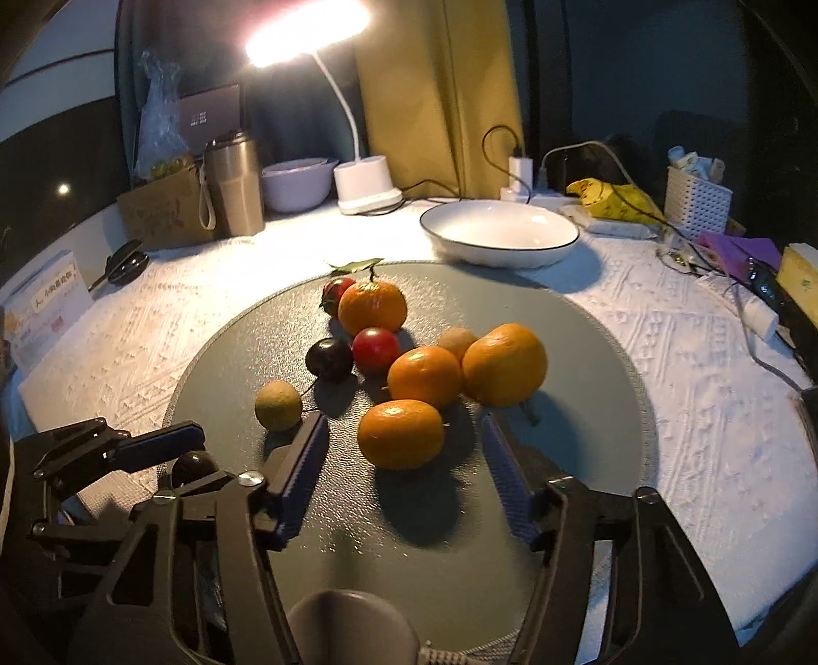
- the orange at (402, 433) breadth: 1.4 in.
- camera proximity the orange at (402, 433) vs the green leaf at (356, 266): The orange.
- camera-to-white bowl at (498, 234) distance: 13.6 in.
